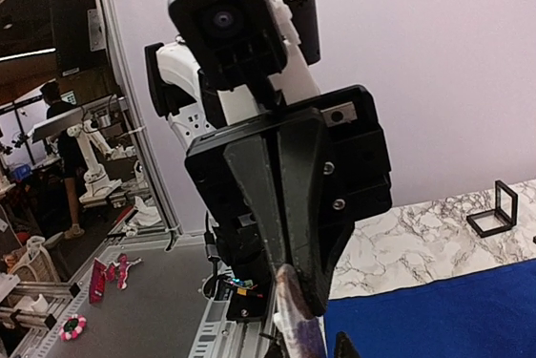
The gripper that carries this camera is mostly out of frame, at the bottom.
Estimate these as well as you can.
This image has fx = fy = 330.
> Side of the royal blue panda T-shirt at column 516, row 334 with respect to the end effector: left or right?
right
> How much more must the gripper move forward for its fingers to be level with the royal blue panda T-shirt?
0.150 meters
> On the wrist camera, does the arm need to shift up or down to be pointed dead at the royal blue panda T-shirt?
down
